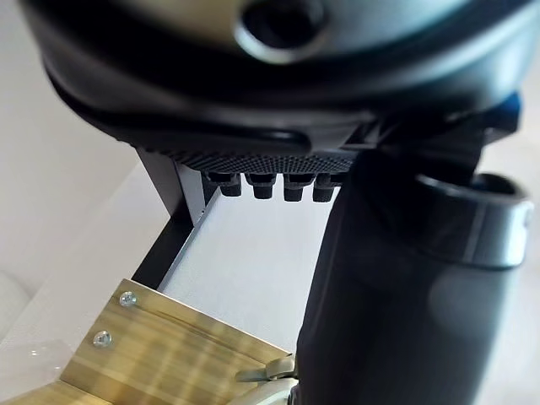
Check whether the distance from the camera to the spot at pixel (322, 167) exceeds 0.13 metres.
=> no
